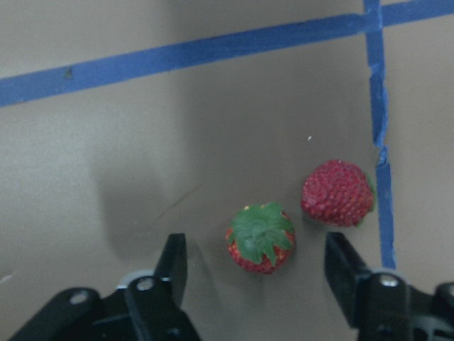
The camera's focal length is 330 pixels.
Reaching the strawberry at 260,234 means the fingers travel 0.1 cm to the right, 1.6 cm up and 1.9 cm back.
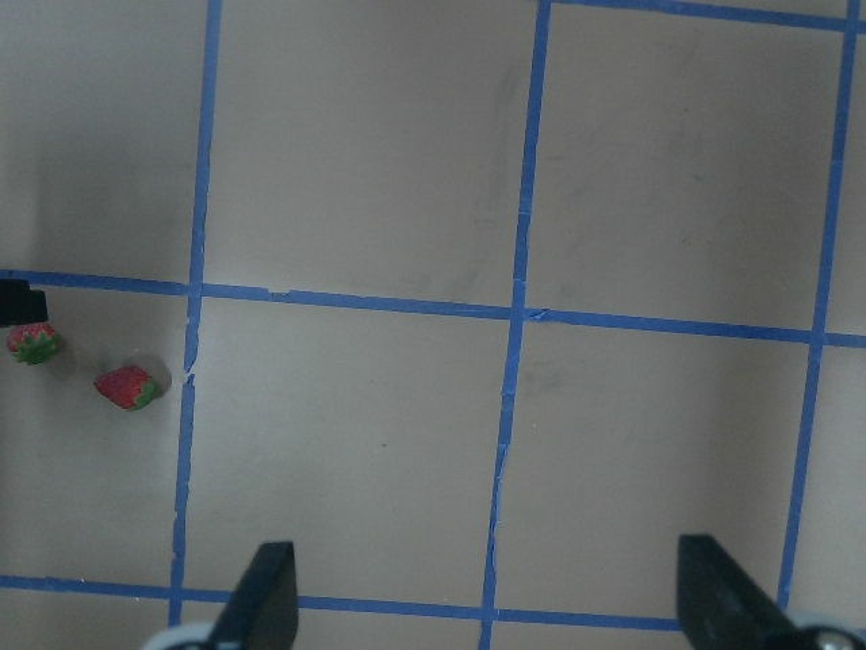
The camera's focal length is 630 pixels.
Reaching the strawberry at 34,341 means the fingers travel 29.9 cm to the left, 1.7 cm up and 28.4 cm forward.
